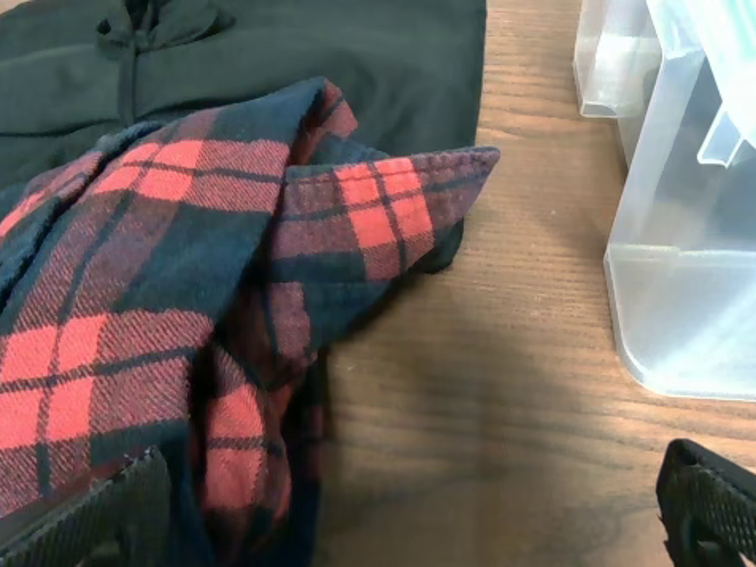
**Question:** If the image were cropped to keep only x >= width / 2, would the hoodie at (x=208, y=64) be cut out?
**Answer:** yes

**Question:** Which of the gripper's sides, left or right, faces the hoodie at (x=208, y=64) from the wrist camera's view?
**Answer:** left

